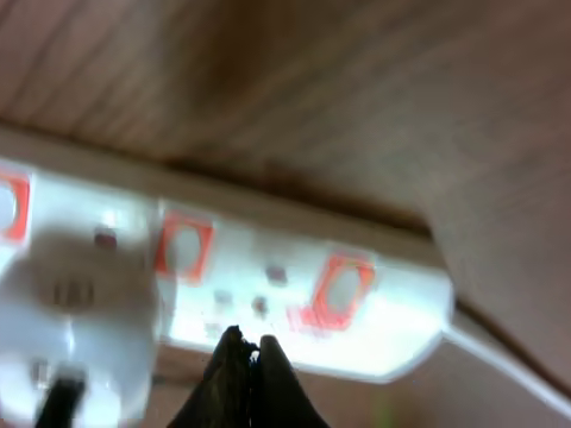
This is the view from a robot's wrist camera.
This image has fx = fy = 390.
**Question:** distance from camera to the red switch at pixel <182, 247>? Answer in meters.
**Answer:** 0.117 metres

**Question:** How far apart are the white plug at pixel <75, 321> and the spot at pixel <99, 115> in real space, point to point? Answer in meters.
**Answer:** 0.059 metres

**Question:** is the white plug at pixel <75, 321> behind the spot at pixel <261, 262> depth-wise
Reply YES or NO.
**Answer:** NO

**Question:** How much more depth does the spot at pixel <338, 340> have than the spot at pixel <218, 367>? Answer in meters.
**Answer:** 0.073 metres

